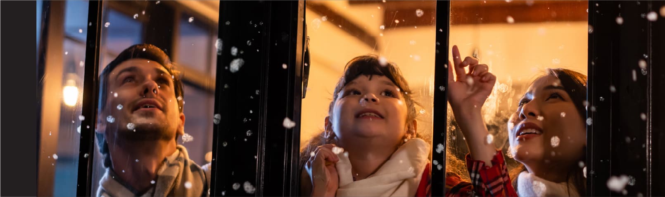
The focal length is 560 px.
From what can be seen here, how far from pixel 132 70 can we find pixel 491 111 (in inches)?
33.4

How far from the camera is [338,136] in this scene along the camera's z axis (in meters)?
1.21

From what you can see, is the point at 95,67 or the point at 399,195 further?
the point at 95,67

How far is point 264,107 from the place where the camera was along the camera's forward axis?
1251 mm

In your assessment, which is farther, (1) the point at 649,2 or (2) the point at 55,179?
(2) the point at 55,179

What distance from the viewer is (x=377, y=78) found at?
1.20 metres

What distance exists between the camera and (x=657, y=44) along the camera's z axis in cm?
106

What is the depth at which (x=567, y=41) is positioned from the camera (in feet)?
3.60

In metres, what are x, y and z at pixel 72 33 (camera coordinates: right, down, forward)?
(-0.66, -0.17, 1.42)

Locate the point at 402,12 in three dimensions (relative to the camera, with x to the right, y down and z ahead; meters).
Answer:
(0.15, -0.19, 1.21)

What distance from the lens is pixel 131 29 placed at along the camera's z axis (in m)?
1.39

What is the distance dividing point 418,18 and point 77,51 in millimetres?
858

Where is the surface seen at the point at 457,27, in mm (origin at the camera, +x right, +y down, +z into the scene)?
(260, -148, 1167)

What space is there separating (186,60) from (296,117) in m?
0.32

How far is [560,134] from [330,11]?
0.55 meters

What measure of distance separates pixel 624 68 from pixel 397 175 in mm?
483

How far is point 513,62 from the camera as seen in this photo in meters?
1.12

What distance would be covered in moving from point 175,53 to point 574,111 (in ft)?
2.94

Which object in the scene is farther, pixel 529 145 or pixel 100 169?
pixel 100 169

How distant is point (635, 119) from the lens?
106cm

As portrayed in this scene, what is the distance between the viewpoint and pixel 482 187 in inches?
44.2
